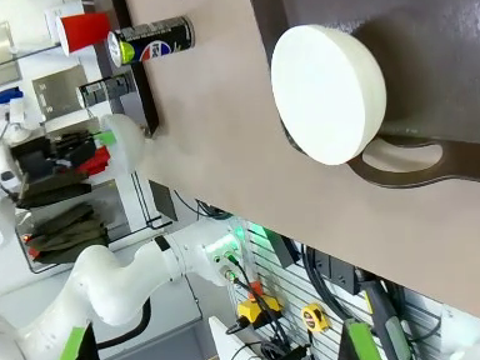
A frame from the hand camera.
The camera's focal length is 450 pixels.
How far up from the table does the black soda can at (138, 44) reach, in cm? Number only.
11.3
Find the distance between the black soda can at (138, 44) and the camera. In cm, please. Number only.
57.4
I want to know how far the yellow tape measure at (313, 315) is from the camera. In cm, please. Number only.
87.2
